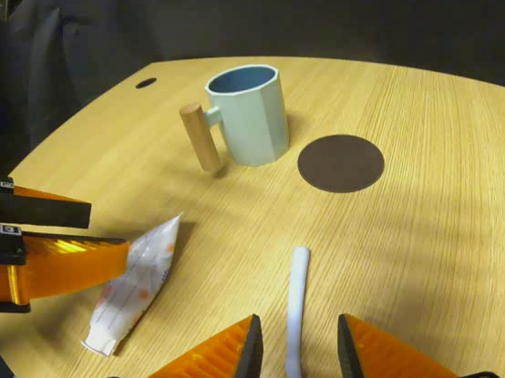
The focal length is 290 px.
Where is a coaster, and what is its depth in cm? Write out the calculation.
Location: (341, 163)
Edges: (297, 164), (384, 164)
Size in pixels = 384 − 297 = 87 px
True size ≈ 8.7 cm
Distance from the camera = focal length × true size / size in pixels = 290 × 8.7 / 87 = 29.0 cm
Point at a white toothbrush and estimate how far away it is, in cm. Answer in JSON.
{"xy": [297, 332], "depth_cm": 17.7}
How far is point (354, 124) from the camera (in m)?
0.336
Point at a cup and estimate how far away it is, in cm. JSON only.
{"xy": [251, 114], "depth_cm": 24.9}
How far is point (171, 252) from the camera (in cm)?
21.7
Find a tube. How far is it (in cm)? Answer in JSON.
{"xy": [134, 284], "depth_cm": 19.5}
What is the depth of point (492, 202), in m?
0.231
